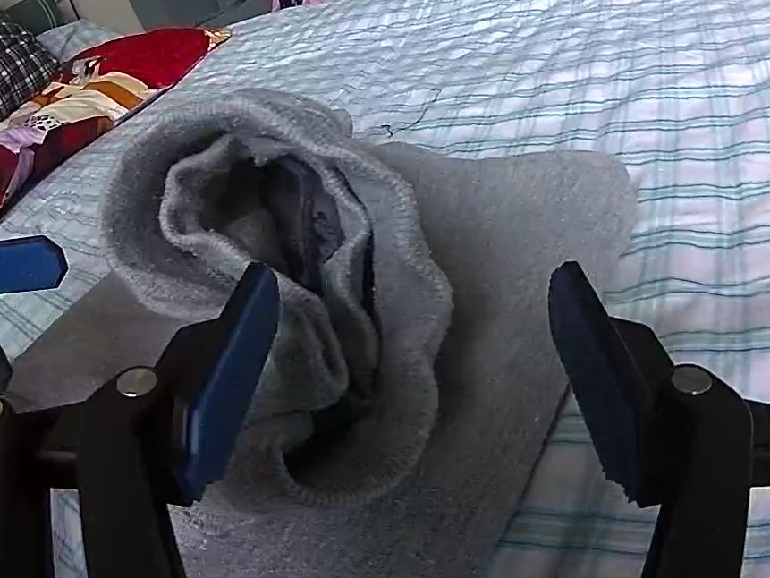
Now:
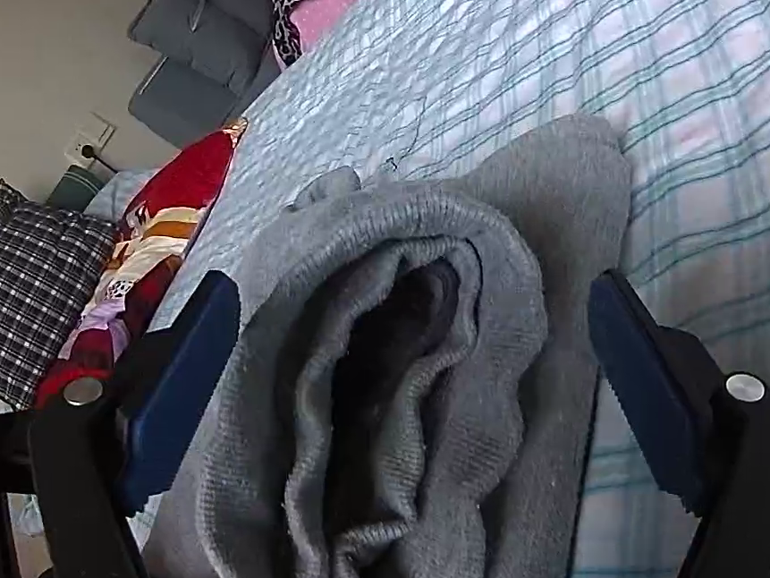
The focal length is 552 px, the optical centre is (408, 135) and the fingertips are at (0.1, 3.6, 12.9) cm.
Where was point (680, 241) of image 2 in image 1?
[668, 280]
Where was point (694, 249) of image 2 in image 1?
[680, 289]
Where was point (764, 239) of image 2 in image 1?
[740, 300]
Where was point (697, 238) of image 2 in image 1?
[684, 283]
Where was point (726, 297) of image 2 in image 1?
[704, 327]
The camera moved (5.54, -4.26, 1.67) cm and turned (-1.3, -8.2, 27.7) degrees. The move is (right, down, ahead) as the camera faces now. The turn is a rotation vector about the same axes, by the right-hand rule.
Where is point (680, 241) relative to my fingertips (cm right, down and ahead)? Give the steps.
Same point in image 1: (668, 280)
Lens distortion: too large to triangulate
Estimated depth ≈ 16.5 cm
Right of the camera ≈ 9.0 cm
Down from the camera ≈ 3.5 cm
From the fingertips = (right, down, depth) − fingertips = (9.0, 3.5, 16.5) − (0.1, 3.6, 12.9) = (8.9, -0.1, 3.6) cm
Between the fingers? no
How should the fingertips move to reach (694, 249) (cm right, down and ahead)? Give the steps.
Same point in image 1: (680, 289)
Lens distortion: too large to triangulate
Estimated depth ≈ 15.7 cm
Right of the camera ≈ 9.2 cm
Down from the camera ≈ 3.6 cm
From the fingertips = (right, down, depth) − fingertips = (9.2, 3.6, 15.7) − (0.1, 3.6, 12.9) = (9.1, 0.0, 2.8) cm
Between the fingers? no
